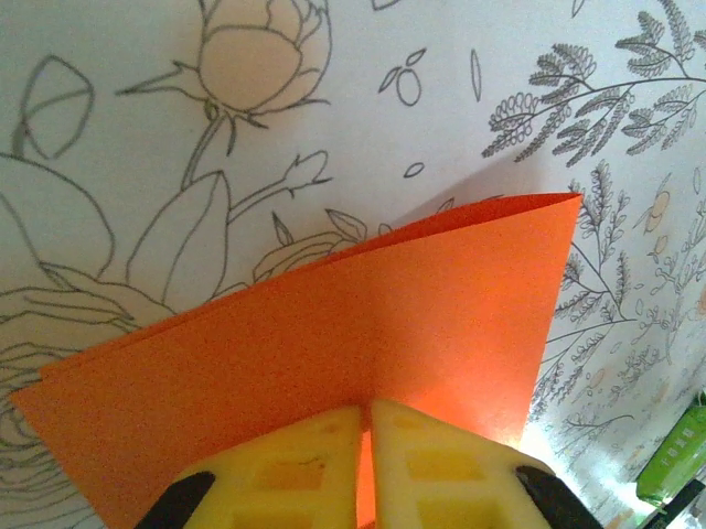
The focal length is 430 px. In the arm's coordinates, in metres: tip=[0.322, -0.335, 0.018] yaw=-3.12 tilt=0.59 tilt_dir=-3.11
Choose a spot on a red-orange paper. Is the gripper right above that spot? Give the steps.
Red-orange paper: pixel (427, 316)
Going straight down, the gripper lands at: (363, 420)
Gap right in the image ≈ 0.014 m
Gap up in the image ≈ 0.024 m
Image right, in the arm's axes = (cos(yaw), sin(yaw)) = (cos(-3.12), sin(-3.12)) = (-1.000, -0.022)
Image up, in the arm's axes = (-sin(yaw), cos(yaw)) = (0.022, -1.000)
Move = gap right × image right + gap up × image up = 0.014 × (-1.000, -0.022) + 0.024 × (0.022, -1.000) = (-0.013, -0.024) m
Target = tip + move = (0.322, -0.335) + (-0.013, -0.024) = (0.309, -0.359) m
Distance to move = √((-0.013)² + (-0.024)²) = 0.027 m
Lined up (within 0.02 m)? 0.027 ≥ 0.02, so no
